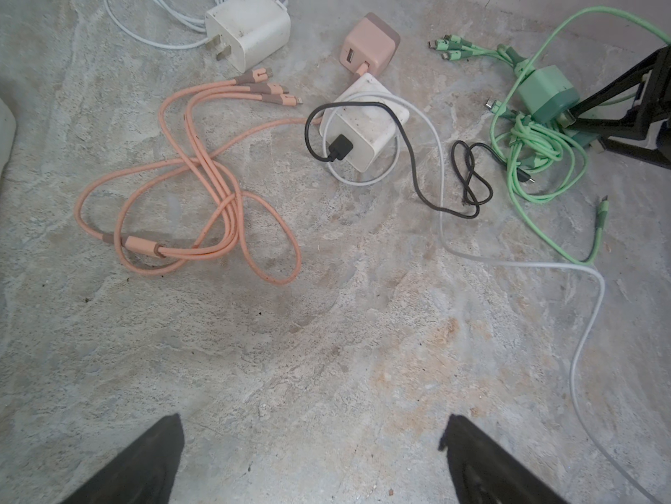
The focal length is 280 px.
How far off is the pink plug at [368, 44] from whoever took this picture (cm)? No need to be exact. 28cm.
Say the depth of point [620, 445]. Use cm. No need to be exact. 26cm.
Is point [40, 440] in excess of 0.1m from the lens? Yes.
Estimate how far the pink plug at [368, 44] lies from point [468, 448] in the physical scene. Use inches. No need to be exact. 12in.
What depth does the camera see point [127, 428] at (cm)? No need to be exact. 16cm.
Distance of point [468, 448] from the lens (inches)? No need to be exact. 3in.
